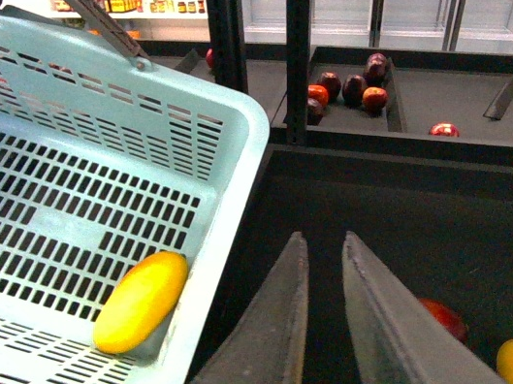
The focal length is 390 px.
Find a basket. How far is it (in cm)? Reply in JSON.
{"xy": [215, 127], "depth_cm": 37.0}
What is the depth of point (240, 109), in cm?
34.1
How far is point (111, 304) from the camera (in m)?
0.378
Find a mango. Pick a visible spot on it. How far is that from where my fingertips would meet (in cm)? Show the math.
Where the fingertips would meet: at (313, 242), depth ≈ 10.0 cm
Mango: at (141, 302), depth ≈ 37.8 cm
Forward = object depth - fingertip depth = 37.8 - 10.0 = 27.8 cm
Right of the fingertips ≈ -14.8 cm
Down from the fingertips ≈ 12.2 cm
Total distance = sqrt(forward^2 + right^2 + down^2) = sqrt(27.8^2 + (-14.8)^2 + 12.2^2) = 33.8 cm
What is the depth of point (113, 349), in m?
0.366
